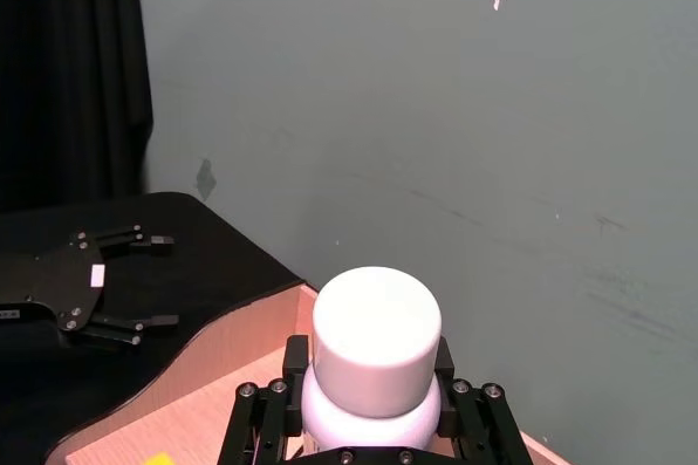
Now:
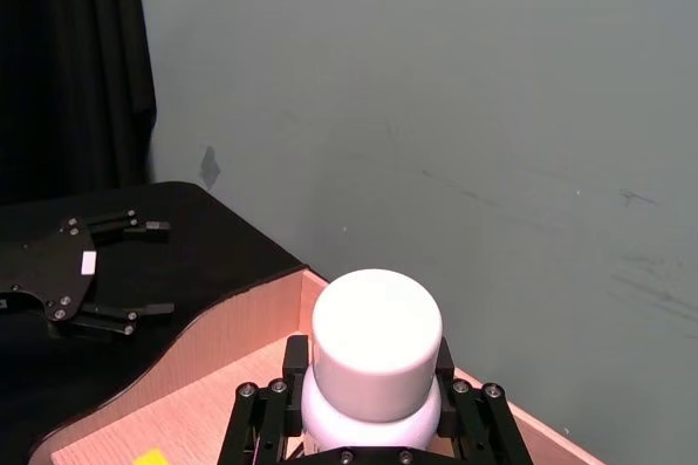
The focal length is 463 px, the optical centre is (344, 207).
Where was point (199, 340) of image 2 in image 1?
[204, 350]
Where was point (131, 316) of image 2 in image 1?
[138, 327]
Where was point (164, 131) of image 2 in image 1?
[160, 142]
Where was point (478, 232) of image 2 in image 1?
[465, 250]
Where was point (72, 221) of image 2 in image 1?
[81, 235]
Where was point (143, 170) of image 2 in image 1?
[138, 180]
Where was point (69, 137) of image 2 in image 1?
[66, 146]
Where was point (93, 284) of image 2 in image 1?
[101, 295]
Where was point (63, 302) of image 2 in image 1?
[74, 313]
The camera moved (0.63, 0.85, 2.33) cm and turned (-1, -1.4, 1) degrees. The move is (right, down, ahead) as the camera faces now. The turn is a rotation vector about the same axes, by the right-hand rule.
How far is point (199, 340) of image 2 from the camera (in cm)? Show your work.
Match in image 1: (204, 350)
Lens distortion: small
Without the rotation = (204, 350) rotated by (1, 1.4, -1) degrees = (219, 343)
Disparity in x = 219 - 199 = 20 px
Pixels from centre = 219 - 344 = -125 px
Depth = (focal length · move right - pixels from centre · move ahead) / disparity = (463 · 0.63 - (-125) · 2.33) / 20 = (291.69 - (-291.25)) / 20 = 582.94 / 20 = 29.1 cm
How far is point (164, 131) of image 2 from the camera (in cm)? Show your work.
Match in image 1: (160, 142)
Lens distortion: small
Without the rotation = (160, 142) rotated by (1, 1.4, -1) degrees = (171, 137)
Disparity in x = 171 - 164 = 7 px, too small to triangulate
Depth ≈ 89.5 cm
